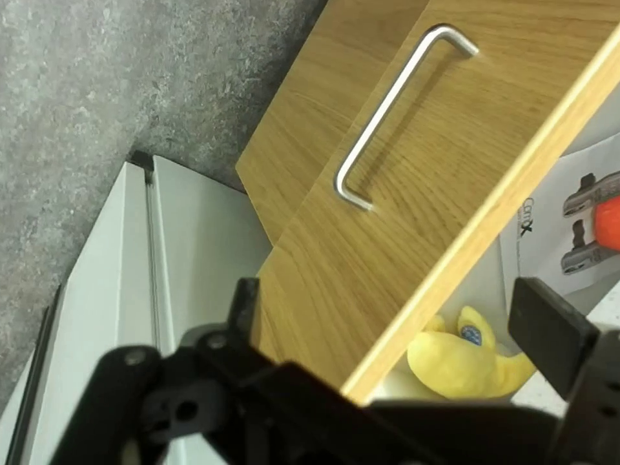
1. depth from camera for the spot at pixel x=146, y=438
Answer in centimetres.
10.5 centimetres, roughly.
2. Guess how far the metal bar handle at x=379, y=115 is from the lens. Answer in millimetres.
268 millimetres from the camera.
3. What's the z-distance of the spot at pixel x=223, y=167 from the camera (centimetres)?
It's about 109.1 centimetres away.
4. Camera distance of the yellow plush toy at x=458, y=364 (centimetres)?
That's 37.8 centimetres.
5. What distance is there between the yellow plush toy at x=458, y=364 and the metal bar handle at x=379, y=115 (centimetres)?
It comes to 21.7 centimetres.
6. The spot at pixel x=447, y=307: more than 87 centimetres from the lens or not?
No.
